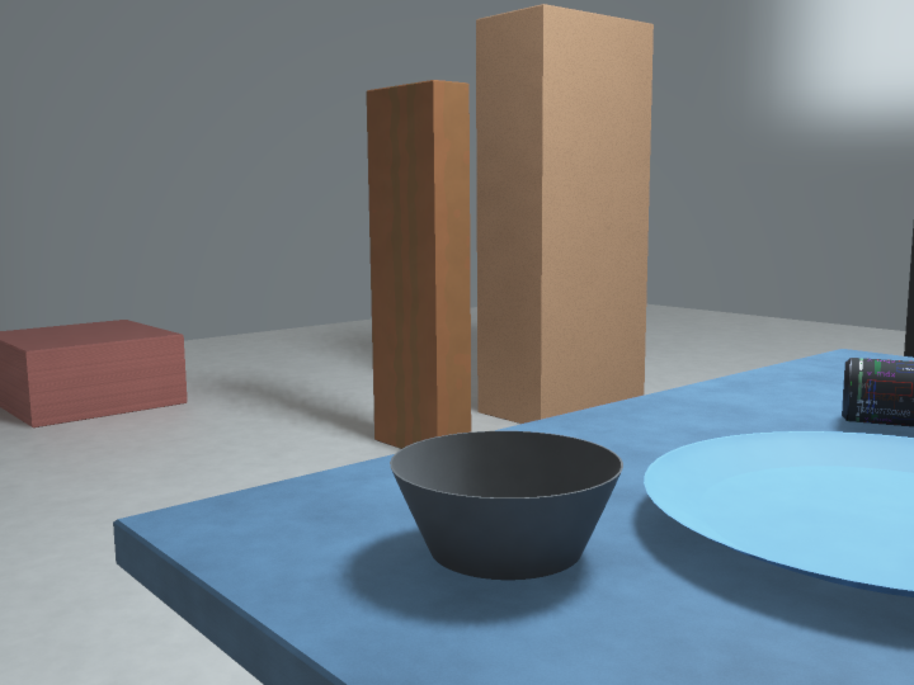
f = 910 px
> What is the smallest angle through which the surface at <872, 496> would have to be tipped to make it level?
0°
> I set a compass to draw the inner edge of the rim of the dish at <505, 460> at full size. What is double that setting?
12.1 centimeters
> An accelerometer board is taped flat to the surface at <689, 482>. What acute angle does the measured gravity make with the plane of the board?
65°
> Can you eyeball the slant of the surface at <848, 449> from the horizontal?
26°
